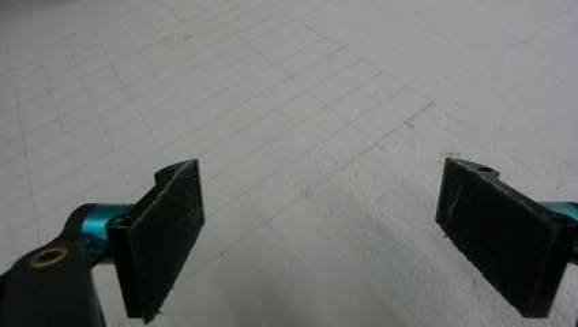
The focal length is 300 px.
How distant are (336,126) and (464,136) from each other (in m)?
0.067

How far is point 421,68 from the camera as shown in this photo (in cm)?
19.0

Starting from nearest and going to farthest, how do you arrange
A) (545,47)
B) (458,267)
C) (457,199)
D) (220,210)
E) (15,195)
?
(457,199), (458,267), (220,210), (15,195), (545,47)

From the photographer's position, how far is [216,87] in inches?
7.97

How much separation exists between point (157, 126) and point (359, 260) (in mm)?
144

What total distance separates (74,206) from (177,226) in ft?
0.365

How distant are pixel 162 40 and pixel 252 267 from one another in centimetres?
21.5

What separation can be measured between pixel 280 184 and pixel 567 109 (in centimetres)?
15.8

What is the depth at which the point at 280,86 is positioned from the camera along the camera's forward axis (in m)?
0.195

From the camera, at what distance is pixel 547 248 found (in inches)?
2.36

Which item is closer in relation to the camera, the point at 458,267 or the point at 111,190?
the point at 458,267

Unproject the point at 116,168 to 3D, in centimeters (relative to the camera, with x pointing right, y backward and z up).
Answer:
(-9.9, -16.9, -0.3)

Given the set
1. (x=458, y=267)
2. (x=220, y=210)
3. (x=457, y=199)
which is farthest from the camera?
(x=220, y=210)

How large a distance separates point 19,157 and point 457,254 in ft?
0.819

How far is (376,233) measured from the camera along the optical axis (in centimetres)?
12.9

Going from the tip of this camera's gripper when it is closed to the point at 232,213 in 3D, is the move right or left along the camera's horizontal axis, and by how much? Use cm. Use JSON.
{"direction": "left", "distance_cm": 3.6}

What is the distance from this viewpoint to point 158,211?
73 millimetres

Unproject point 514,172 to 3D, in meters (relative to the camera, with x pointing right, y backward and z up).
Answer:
(0.107, -0.139, -0.004)

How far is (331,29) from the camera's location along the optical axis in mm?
229

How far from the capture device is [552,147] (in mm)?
144

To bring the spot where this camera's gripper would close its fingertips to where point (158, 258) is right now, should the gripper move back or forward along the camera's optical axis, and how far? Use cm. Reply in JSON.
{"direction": "back", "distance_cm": 4.0}

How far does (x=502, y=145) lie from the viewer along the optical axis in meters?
0.149

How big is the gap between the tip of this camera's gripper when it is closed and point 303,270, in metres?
0.040

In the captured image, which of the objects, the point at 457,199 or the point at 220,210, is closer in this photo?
the point at 457,199

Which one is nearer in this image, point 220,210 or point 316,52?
point 220,210

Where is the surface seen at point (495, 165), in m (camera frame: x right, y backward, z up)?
(0.100, -0.142, -0.001)

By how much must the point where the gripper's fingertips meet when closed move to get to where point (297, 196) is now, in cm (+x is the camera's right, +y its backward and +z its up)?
(-0.4, -3.2, -1.0)
